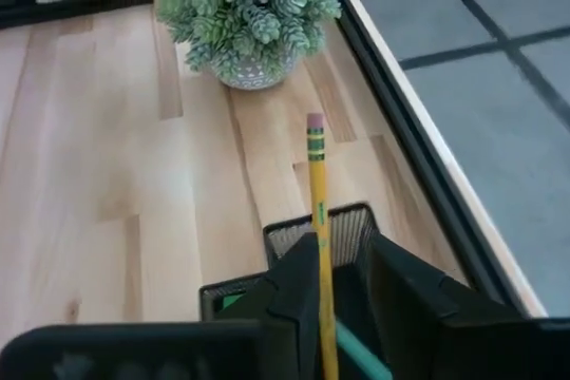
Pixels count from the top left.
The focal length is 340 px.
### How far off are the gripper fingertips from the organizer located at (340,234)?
3.0 inches

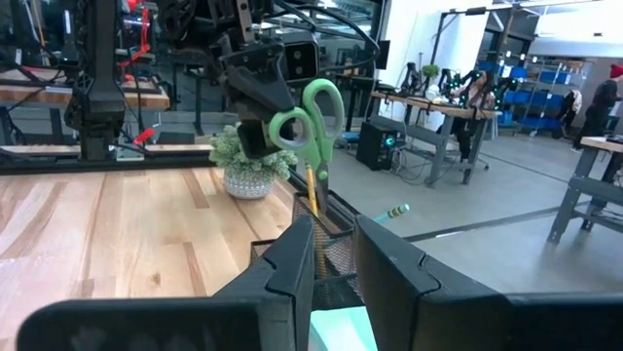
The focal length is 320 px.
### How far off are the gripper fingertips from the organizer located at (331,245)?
9.1 inches

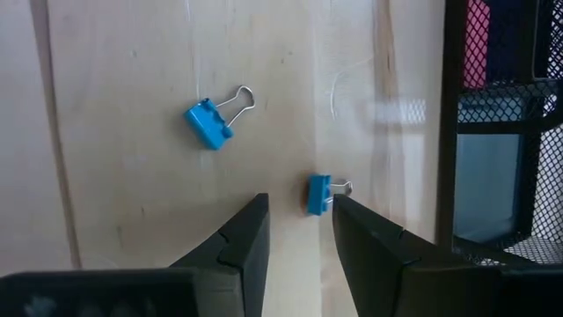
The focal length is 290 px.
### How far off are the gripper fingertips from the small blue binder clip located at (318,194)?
0.3 inches

